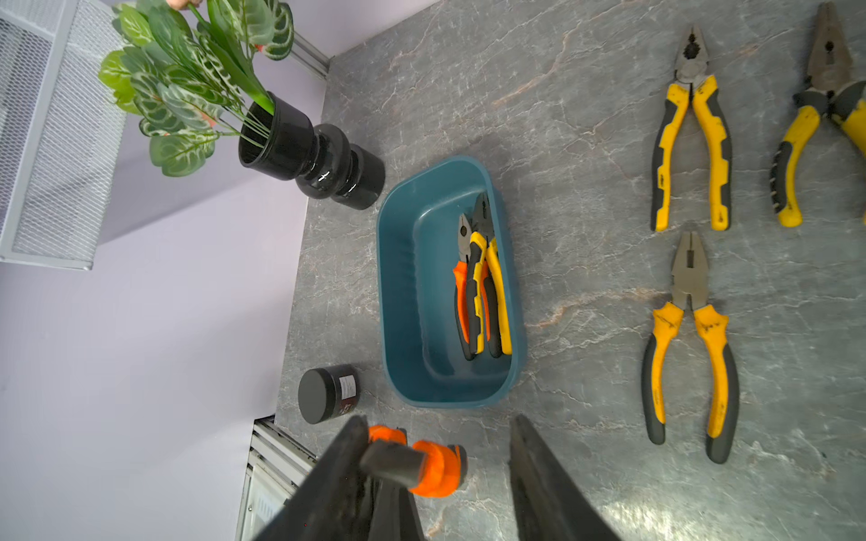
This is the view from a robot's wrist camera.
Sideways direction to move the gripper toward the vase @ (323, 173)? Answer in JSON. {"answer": "left"}
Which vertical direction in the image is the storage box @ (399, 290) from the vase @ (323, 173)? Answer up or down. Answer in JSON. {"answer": "down"}
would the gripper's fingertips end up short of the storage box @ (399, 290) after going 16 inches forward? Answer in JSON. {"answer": false}
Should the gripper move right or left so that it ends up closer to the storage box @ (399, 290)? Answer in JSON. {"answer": "left"}
